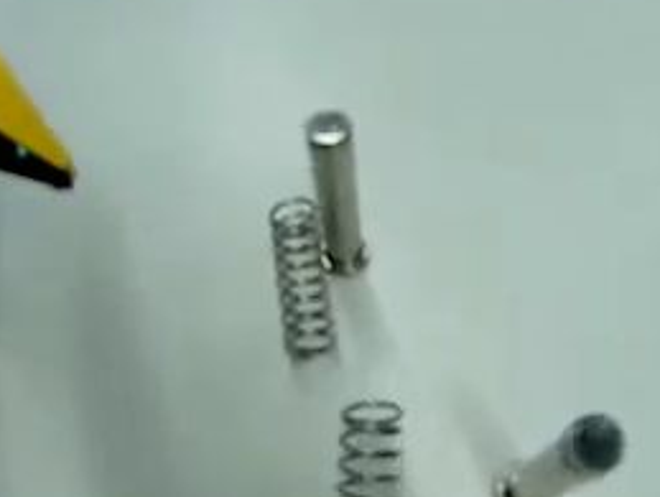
[request] Camera-to-surface at <3, 54> range?
[reply] approx. 0.301 m
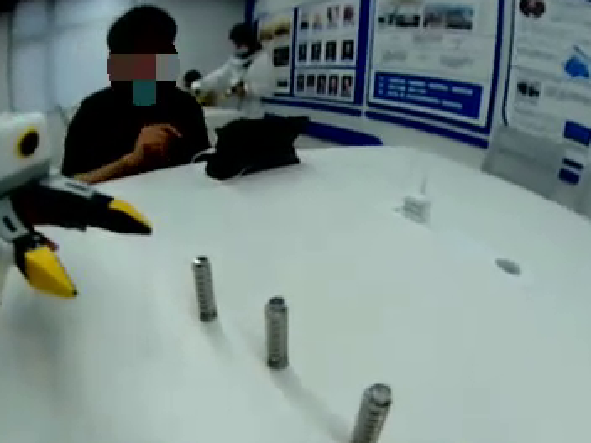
[request] Camera-to-surface at <232, 254> range?
[reply] approx. 0.409 m
